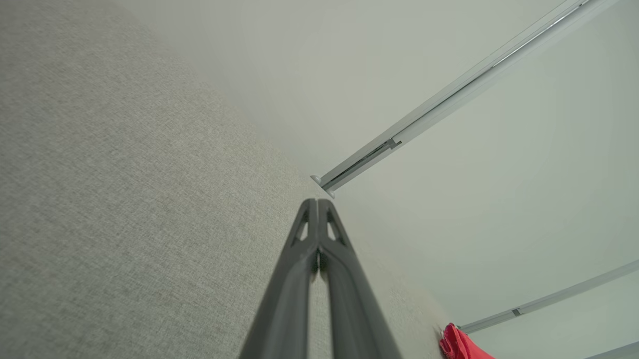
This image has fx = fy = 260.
Prompt: 200 cm: is the spot at [579, 340] farther than that from the camera?
a. No
b. Yes
Response: a.

Prompt: I want the depth gap: how far behind the spot at [593, 139] is the spot at [529, 252]?
a. 21 cm
b. 14 cm
Response: a.

Prompt: From the camera, how far is the spot at [374, 103]?
a. 196 cm
b. 330 cm
c. 69 cm
d. 116 cm
Response: c.

Prompt: What depth does the camera see the spot at [279, 17] at?
a. 11 cm
b. 34 cm
c. 61 cm
d. 20 cm
Response: c.

